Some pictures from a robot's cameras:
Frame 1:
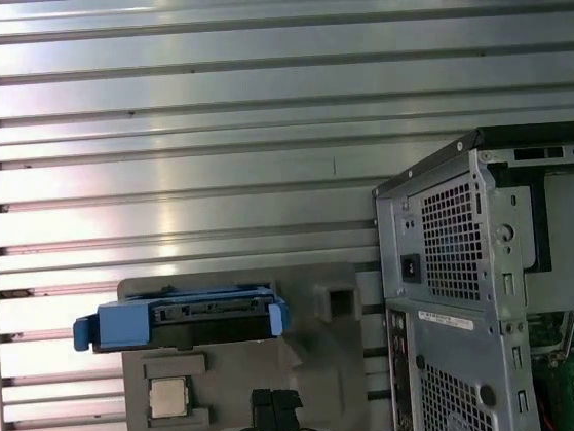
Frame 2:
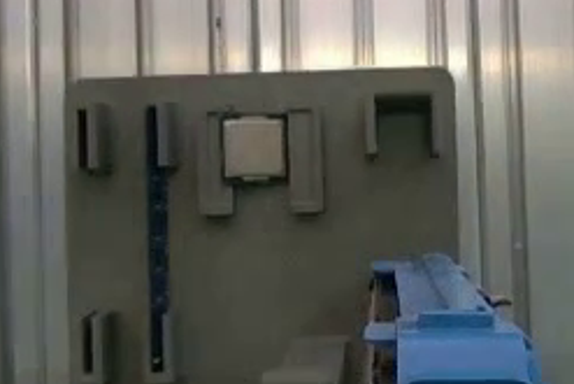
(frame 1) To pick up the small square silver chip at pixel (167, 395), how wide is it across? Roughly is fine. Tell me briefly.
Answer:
Best guess: 4 cm.
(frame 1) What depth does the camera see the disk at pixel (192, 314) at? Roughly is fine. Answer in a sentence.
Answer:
It's 22 cm away.
